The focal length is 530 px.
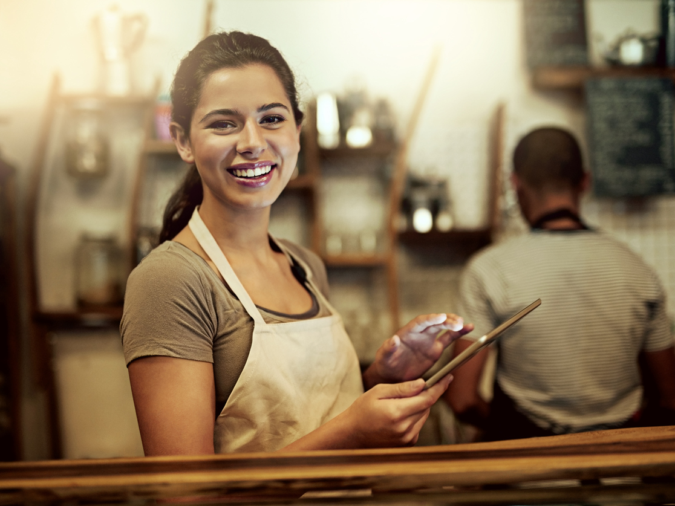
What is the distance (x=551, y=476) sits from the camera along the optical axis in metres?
0.56

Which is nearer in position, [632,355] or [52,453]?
[632,355]

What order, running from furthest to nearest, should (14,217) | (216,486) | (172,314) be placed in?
(14,217) > (172,314) > (216,486)

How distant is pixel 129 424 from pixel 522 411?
213cm

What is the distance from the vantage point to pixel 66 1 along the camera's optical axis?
3012mm

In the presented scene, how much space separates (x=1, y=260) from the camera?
2553 millimetres

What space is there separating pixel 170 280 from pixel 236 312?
130 mm

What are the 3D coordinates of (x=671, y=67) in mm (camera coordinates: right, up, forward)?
(1811, 1008, 2885)

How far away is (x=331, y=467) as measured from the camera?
0.56m

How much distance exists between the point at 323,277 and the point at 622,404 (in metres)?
1.04

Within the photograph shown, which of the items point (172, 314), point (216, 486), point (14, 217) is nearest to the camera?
point (216, 486)

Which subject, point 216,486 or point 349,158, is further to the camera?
point 349,158

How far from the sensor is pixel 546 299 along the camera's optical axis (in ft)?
5.23

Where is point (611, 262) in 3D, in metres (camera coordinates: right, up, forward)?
(0.82, -0.03, 1.59)

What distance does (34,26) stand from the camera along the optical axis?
2.87 metres

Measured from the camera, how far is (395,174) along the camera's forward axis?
9.55 ft

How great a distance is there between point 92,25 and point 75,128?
57 centimetres

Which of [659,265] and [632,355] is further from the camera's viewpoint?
[659,265]

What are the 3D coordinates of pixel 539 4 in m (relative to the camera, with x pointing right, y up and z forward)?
(1.12, 1.38, 2.95)

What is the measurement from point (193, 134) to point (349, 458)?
0.57 m

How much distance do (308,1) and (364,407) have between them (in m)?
2.70

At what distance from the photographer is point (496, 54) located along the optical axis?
3039 mm

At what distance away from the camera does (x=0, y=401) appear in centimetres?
257
